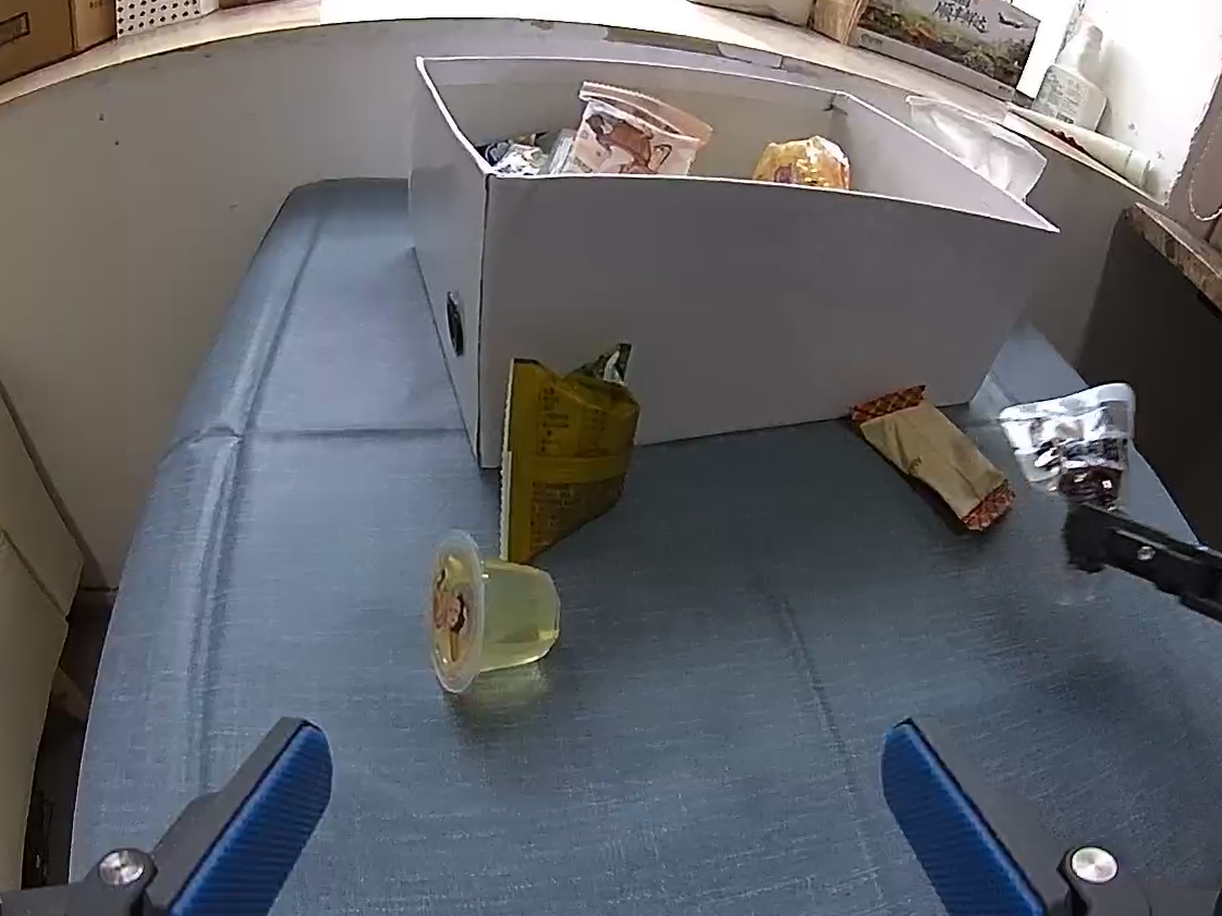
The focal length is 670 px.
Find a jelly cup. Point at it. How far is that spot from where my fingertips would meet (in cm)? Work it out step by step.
Where the fingertips would meet: at (611, 703), depth ≈ 13.1 cm
Jelly cup: at (495, 614), depth ≈ 18.6 cm
Ahead = object depth - fingertip depth = 18.6 - 13.1 = 5.5 cm
Right of the fingertips ≈ -3.3 cm
Down from the fingertips ≈ -1.1 cm
Total distance = sqrt(ahead^2 + right^2 + down^2) = sqrt(5.5^2 + (-3.3)^2 + (-1.1)^2) = 6.5 cm
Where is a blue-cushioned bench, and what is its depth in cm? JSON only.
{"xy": [625, 810], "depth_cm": 18.3}
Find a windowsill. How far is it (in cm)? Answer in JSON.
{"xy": [429, 10], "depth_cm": 38.6}
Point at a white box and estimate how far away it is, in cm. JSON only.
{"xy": [734, 298], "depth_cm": 23.2}
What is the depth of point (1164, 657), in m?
0.248
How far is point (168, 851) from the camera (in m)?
0.066
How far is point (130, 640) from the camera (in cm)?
18.8
